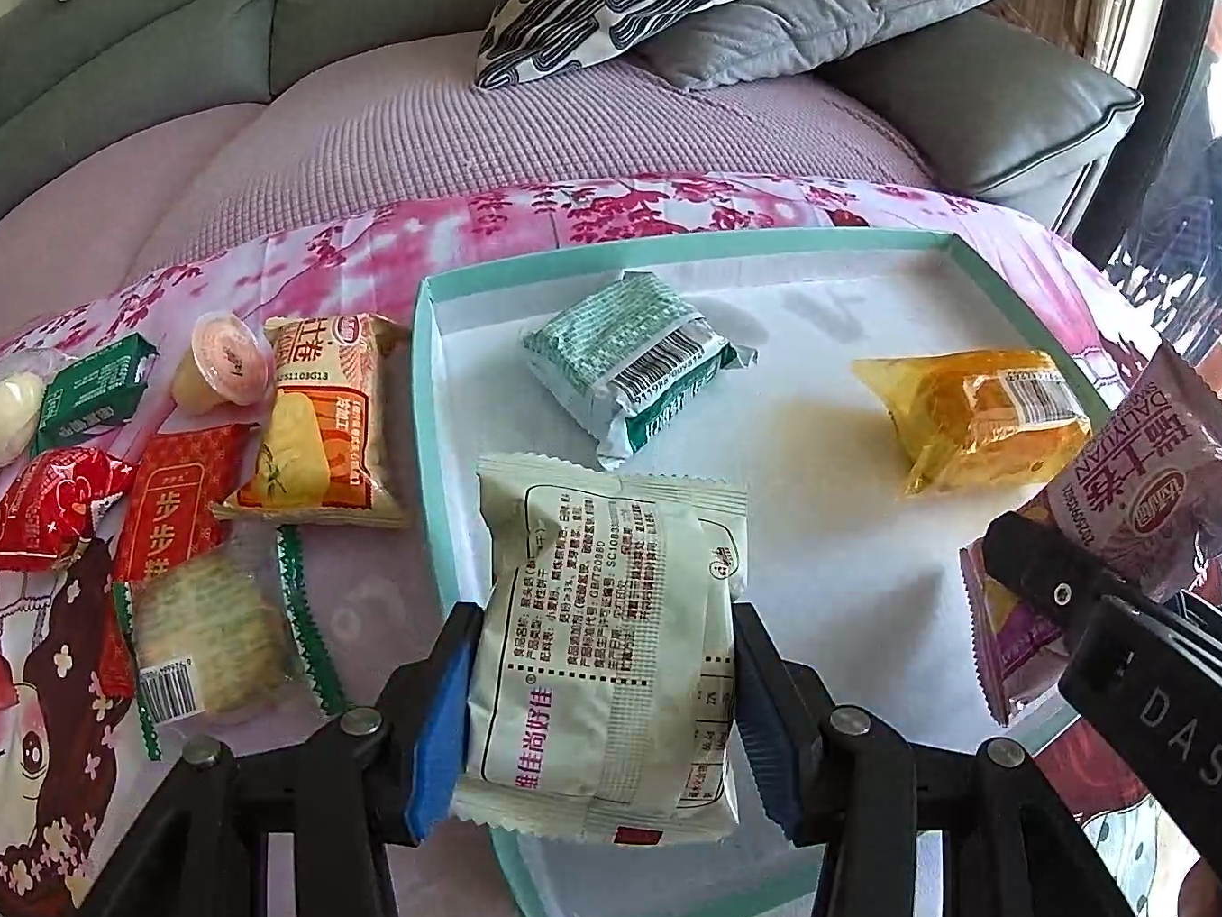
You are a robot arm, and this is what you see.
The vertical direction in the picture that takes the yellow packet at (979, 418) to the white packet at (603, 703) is down.
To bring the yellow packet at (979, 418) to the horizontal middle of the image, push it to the left.
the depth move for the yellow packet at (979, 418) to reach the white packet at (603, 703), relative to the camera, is closer
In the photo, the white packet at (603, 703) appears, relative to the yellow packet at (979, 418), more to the left.
